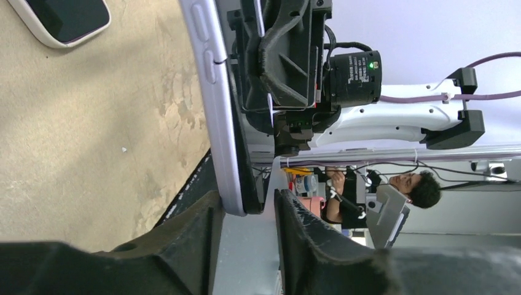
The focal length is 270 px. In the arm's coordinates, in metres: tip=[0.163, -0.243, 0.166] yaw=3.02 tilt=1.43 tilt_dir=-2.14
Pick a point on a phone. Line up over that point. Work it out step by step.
Phone: at (64, 21)
Where the gripper would land: (46, 200)
Error right in the picture ≈ -0.026 m, after correcting for the viewing angle (in raw pixels, the point is right of the landing spot)
Error up in the picture ≈ 0.133 m
Picture right, in the arm's axes = (cos(yaw), sin(yaw)) = (cos(3.02), sin(3.02)) = (-0.993, 0.121)
Picture up, in the arm's axes = (-sin(yaw), cos(yaw)) = (-0.121, -0.993)
Move = error right × picture right + error up × picture up = -0.026 × (-0.993, 0.121) + 0.133 × (-0.121, -0.993) = (0.010, -0.135) m
Goal = tip + move = (0.163, -0.243) + (0.010, -0.135) = (0.173, -0.378) m
Length of the move = √(0.010² + (-0.135)²) = 0.135 m
Lined up before moving (within 0.02 m)? 0.135 ≥ 0.02, so no
